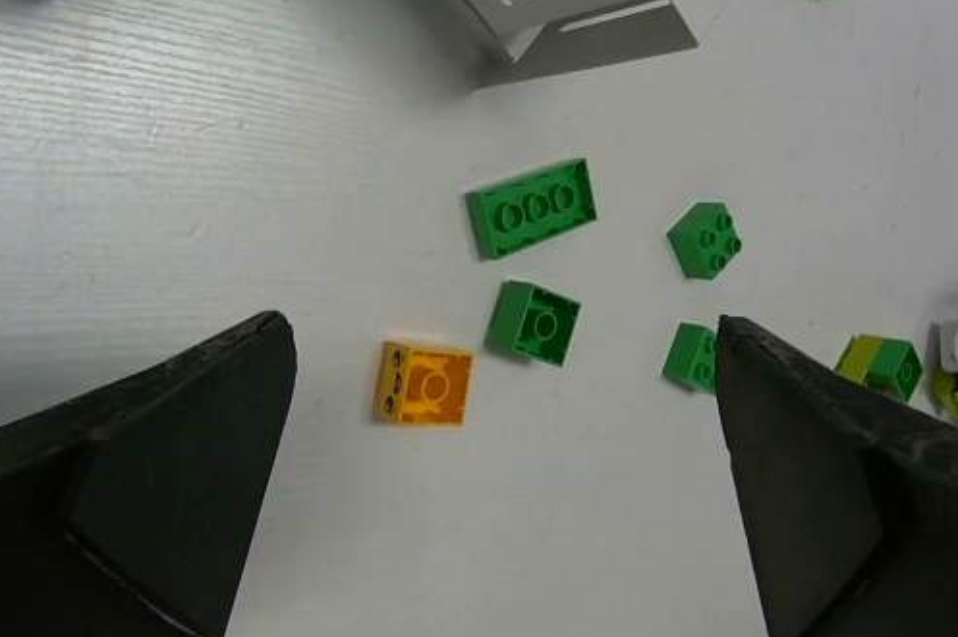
- What's the along-axis gap between the gripper tips and the green lego at <518, 211>? [meters]
- 0.152 m or so.
